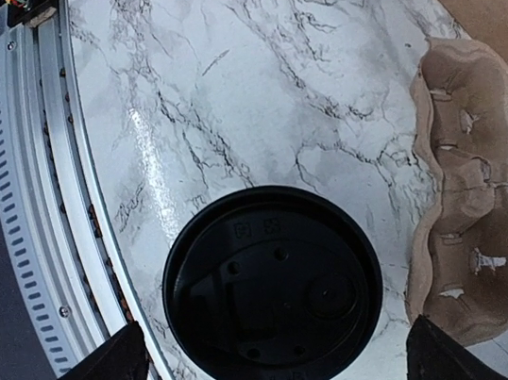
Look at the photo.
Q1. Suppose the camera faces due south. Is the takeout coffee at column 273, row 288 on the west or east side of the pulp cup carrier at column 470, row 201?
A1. East

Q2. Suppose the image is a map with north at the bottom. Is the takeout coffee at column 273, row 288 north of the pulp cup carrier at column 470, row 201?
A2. Yes

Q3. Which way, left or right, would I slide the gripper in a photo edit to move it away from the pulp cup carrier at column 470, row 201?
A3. Left

